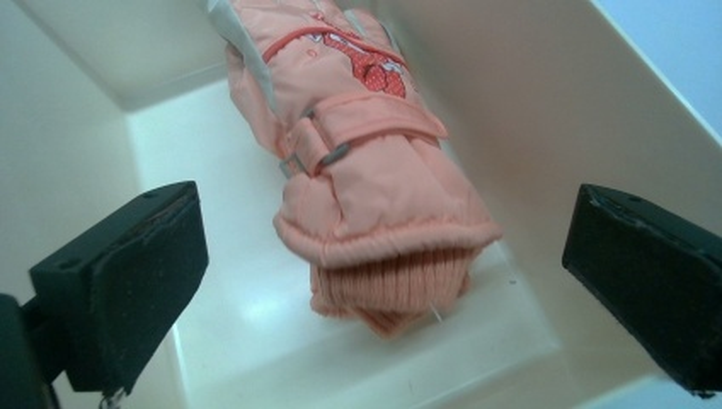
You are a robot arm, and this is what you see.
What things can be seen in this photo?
A pink padded glove in a pale plastic bin, with two dark gripper fingers at the sides.

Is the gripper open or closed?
It is open.

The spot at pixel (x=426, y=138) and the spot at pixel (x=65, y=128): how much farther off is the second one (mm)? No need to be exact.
54 mm.

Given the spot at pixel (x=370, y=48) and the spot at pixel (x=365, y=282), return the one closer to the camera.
The spot at pixel (x=365, y=282).

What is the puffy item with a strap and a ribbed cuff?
It is a padded winter glove.

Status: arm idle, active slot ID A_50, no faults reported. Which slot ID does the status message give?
The active slot ID is A_50.

